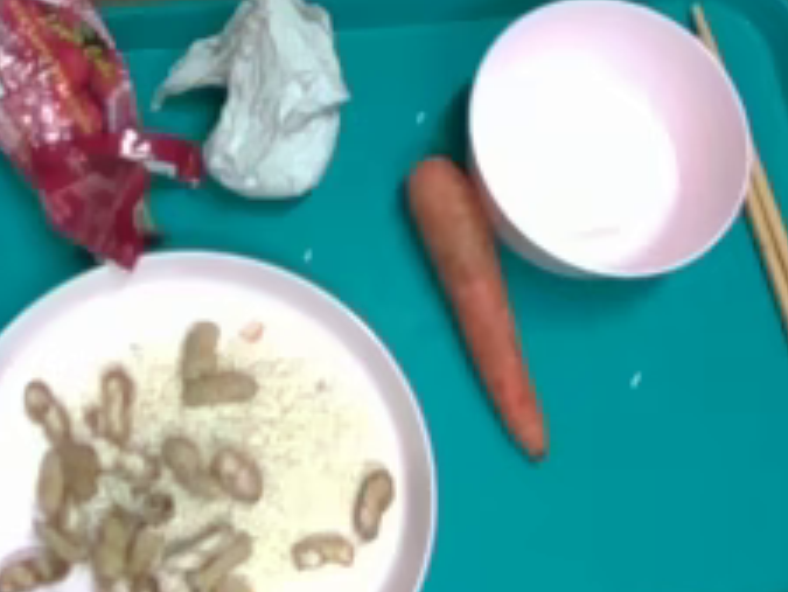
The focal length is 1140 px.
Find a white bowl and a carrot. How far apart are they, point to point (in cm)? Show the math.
White bowl: pixel (614, 155), depth ~ 49.5 cm
Carrot: pixel (443, 194), depth ~ 46.0 cm
Gap in the image plane ~ 8.0 cm
Depth gap = 49.5 - 46.0 = 3.5 cm
Straight-line distance = sqrt(gap in the image plane**2 + depth gap**2) = sqrt(8.0**2 + 3.5**2) = 8.7 cm
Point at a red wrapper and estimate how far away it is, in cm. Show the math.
Position in the image: (12, 33)
Edge pixels: (6, 154), (123, 71)
Size in the image = sqrt((123 - 6)**2 + (154 - 71)**2) = 143 px
True size ~ 5.6 cm
Depth = focal length * true size / size in the image = 1140 * 5.6 / 143 = 44.6 cm
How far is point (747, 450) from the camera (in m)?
0.490
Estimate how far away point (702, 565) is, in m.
0.476
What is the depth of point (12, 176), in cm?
45.8
